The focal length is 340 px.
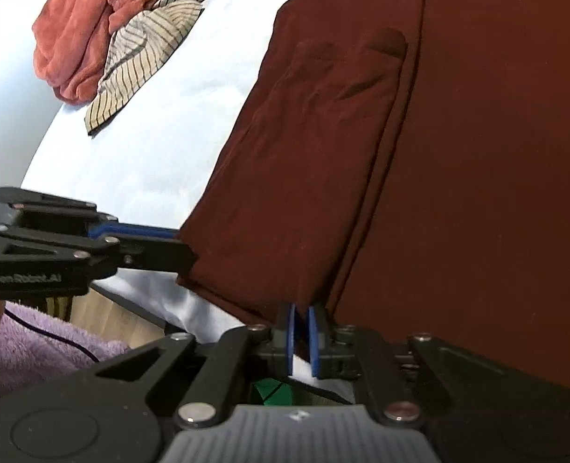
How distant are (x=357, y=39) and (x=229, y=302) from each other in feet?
0.638

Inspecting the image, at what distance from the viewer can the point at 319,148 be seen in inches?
7.83

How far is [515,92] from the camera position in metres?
0.155

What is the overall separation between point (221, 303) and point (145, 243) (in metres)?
0.055

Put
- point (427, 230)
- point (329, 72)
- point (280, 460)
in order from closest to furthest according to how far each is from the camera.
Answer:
1. point (280, 460)
2. point (427, 230)
3. point (329, 72)

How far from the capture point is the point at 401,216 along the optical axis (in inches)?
6.57

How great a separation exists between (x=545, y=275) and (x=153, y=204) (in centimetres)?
28.8

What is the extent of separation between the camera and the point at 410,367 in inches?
3.13

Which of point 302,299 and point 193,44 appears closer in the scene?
point 302,299

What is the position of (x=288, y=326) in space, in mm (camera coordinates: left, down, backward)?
(-1, 30, -109)

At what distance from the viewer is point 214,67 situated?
33.3cm

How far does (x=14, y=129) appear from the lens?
1.180 metres

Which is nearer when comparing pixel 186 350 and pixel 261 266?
pixel 186 350

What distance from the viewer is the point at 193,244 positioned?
0.213 metres

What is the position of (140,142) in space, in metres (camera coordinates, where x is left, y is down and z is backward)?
(0.158, -0.096, -0.349)

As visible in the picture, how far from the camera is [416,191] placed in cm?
16.8

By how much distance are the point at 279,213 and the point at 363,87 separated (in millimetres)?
94

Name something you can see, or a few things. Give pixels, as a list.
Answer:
- purple rug [27, 356]
